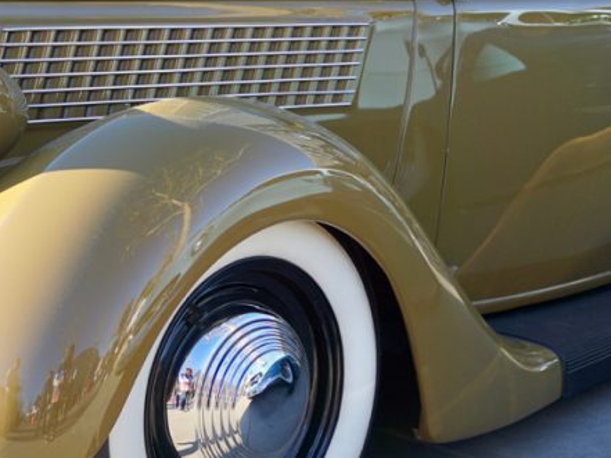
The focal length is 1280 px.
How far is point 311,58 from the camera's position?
113 inches

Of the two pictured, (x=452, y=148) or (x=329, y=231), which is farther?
(x=452, y=148)

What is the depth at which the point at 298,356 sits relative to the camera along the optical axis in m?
2.41

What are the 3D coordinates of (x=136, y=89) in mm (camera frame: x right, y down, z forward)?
(-343, -284, 2575)

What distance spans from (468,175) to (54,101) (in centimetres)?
118

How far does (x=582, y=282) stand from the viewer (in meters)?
3.73

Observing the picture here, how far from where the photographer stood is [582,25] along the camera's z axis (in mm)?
3453

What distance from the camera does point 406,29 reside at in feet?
9.88

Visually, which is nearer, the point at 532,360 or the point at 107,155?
the point at 107,155

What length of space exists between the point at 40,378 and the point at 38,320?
9cm

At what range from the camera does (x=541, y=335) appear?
127 inches

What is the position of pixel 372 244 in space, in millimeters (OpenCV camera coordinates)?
(124, 28, 2438)

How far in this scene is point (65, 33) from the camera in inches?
96.6

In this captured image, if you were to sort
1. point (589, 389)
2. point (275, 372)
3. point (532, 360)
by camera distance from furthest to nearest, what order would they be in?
1. point (589, 389)
2. point (532, 360)
3. point (275, 372)

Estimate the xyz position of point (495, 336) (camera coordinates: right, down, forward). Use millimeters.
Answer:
(400, 228, 2773)

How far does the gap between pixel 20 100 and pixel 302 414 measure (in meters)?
0.79

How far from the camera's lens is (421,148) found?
309 centimetres

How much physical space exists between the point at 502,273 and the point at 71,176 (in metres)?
1.62

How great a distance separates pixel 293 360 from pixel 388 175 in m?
0.77

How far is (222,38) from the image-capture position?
2.70 metres

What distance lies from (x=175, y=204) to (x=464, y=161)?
126cm

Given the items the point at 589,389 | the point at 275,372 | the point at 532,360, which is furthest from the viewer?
the point at 589,389
